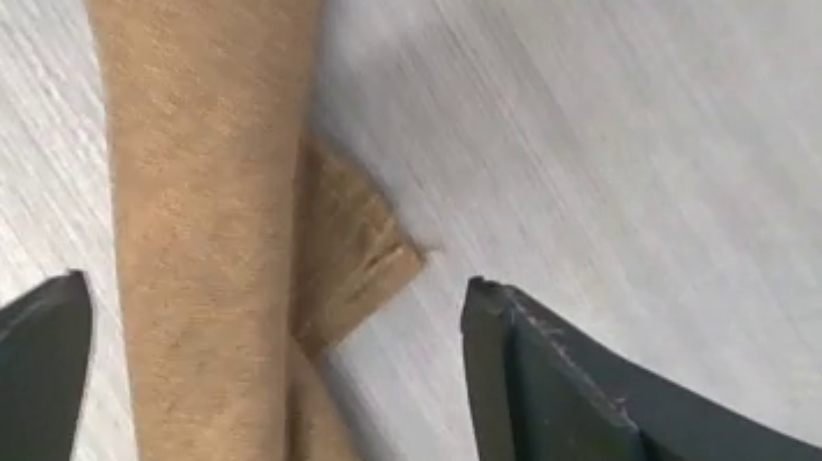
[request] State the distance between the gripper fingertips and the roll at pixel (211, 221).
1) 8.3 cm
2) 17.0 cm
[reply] 1
